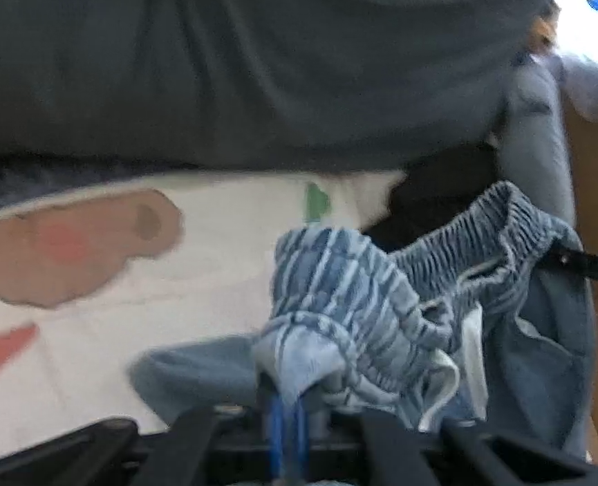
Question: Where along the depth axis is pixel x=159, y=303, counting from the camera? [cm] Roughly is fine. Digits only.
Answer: 39

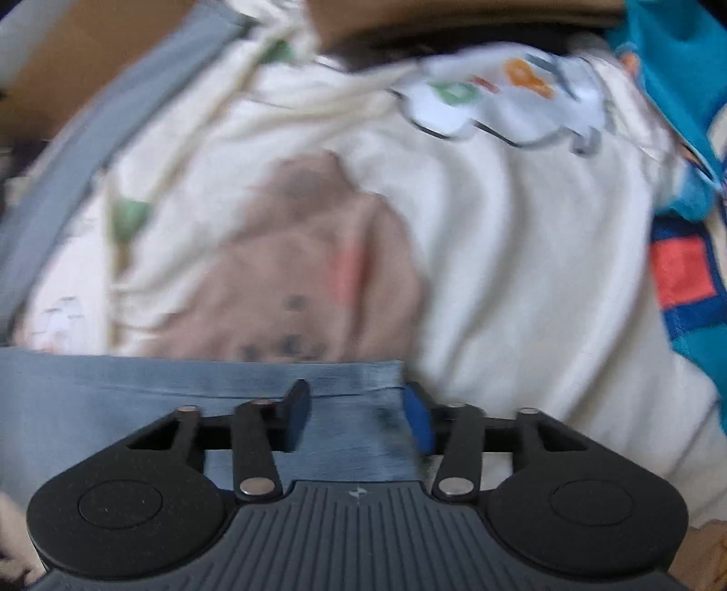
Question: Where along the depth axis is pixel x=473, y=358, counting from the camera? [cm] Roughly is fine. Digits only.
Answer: 16

